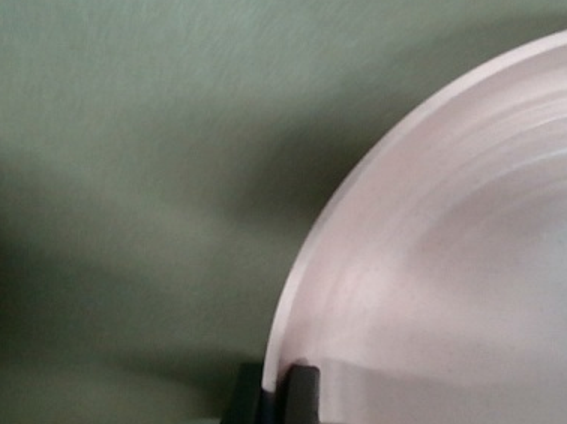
what's the gap in depth from point 242,417 to point 564,390
(in centimeters) Answer in JSON.
Answer:
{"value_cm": 2.9}
how far away is the pink plate at pixel 549,315 from the camera in this shot
(in centimeters) Answer in JSON.
Answer:
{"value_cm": 15.9}
What's the camera depth reading for point 122,277, in centimeters? Answer in JSON.
Answer:
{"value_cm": 17.0}
Point 135,408 and point 512,47: which is further from the camera? Answer in JSON.
Answer:
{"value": "point 135,408"}
Estimate how far from the lens point 461,24 is. (in centimeters) Answer in JSON.
Answer:
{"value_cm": 14.6}
